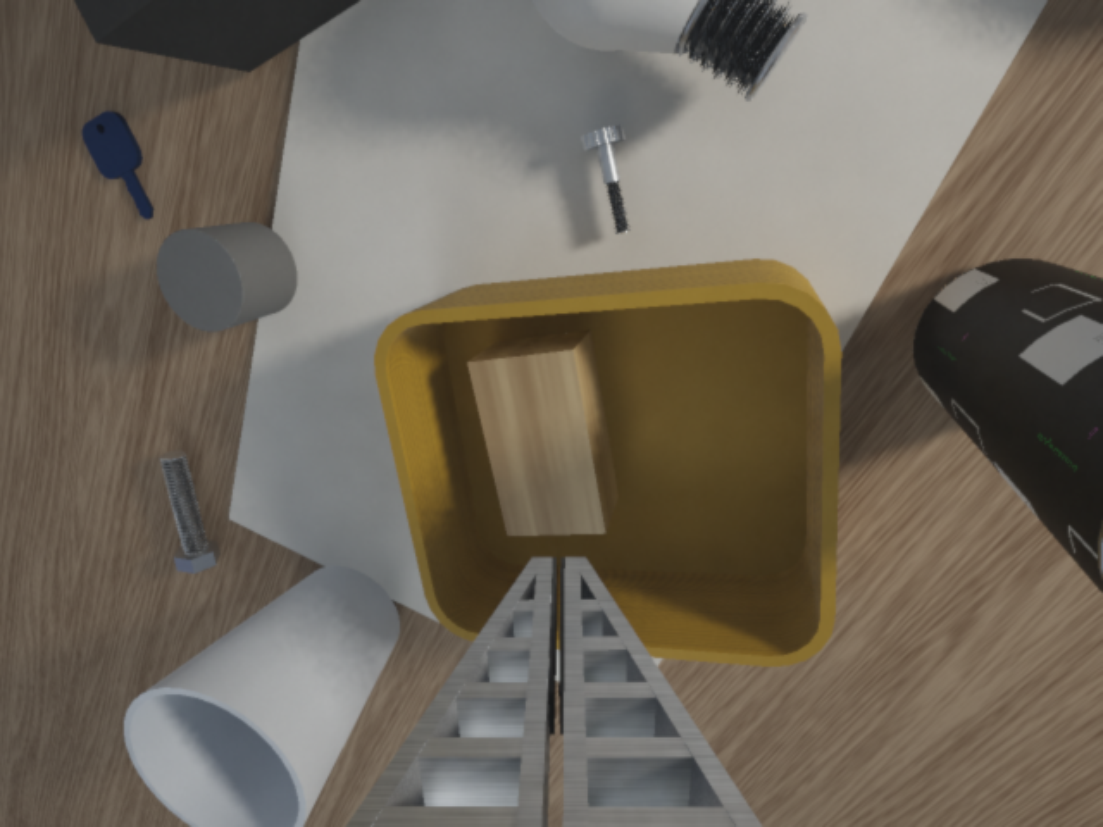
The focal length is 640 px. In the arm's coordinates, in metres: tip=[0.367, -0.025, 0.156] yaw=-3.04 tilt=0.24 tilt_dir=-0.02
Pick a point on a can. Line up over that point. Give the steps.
Can: pixel (1028, 386)
Spot straight below the gripper: (651, 362)
Offset right in the picture ≈ 0.091 m
Offset up in the picture ≈ 0.023 m, ignoring height (the point only appears below the landing spot because of the viewpoint)
Picture right, in the arm's axes = (cos(yaw), sin(yaw)) = (cos(-3.04), sin(-3.04)) = (-0.995, -0.101)
Picture up, in the arm's axes = (-sin(yaw), cos(yaw)) = (0.101, -0.995)
Move = offset right × picture right + offset up × picture up = 0.091 × (-0.995, -0.101) + 0.023 × (0.101, -0.995) = (-0.088, -0.032) m
New position = tip + move = (0.367, -0.025) + (-0.088, -0.032) = (0.279, -0.057) m
Length of the move = √((-0.088)² + (-0.032)²) = 0.094 m
Lined up already (within 0.02 m)? 0.094 ≥ 0.02, so no
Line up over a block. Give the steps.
Block: pixel (547, 435)
Spot straight below the gripper: (651, 362)
Offset right in the picture ≈ -0.033 m
Offset up in the picture ≈ -0.021 m
Picture right, in the arm's axes = (cos(yaw), sin(yaw)) = (cos(-3.04), sin(-3.04)) = (-0.995, -0.101)
Picture up, in the arm's axes = (-sin(yaw), cos(yaw)) = (0.101, -0.995)
Move = offset right × picture right + offset up × picture up = -0.033 × (-0.995, -0.101) + (-0.021) × (0.101, -0.995) = (0.031, 0.024) m
New position = tip + move = (0.367, -0.025) + (0.031, 0.024) = (0.398, -0.001) m
Length of the move = √(0.031² + 0.024²) = 0.039 m
Lined up already (within 0.02 m)? 0.039 ≥ 0.02, so no
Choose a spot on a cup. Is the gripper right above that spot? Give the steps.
Cup: pixel (276, 690)
Spot straight below the gripper: (651, 362)
Offset right in the picture ≈ -0.129 m
Offset up in the picture ≈ -0.113 m
Picture right, in the arm's axes = (cos(yaw), sin(yaw)) = (cos(-3.04), sin(-3.04)) = (-0.995, -0.101)
Picture up, in the arm's axes = (-sin(yaw), cos(yaw)) = (0.101, -0.995)
Move = offset right × picture right + offset up × picture up = -0.129 × (-0.995, -0.101) + (-0.113) × (0.101, -0.995) = (0.117, 0.125) m
New position = tip + move = (0.367, -0.025) + (0.117, 0.125) = (0.484, 0.100) m
Length of the move = √(0.117² + 0.125²) = 0.171 m
Lined up (within 0.02 m)? 0.171 ≥ 0.02, so no
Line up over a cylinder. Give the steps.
Cylinder: pixel (226, 274)
Spot straight below the gripper: (651, 362)
Offset right in the picture ≈ -0.157 m
Offset up in the picture ≈ 0.035 m
Picture right, in the arm's axes = (cos(yaw), sin(yaw)) = (cos(-3.04), sin(-3.04)) = (-0.995, -0.101)
Picture up, in the arm's axes = (-sin(yaw), cos(yaw)) = (0.101, -0.995)
Move = offset right × picture right + offset up × picture up = -0.157 × (-0.995, -0.101) + 0.035 × (0.101, -0.995) = (0.160, -0.019) m
New position = tip + move = (0.367, -0.025) + (0.160, -0.019) = (0.527, -0.044) m
Length of the move = √(0.160² + (-0.019)²) = 0.161 m
Lined up already (within 0.02 m)? 0.161 ≥ 0.02, so no
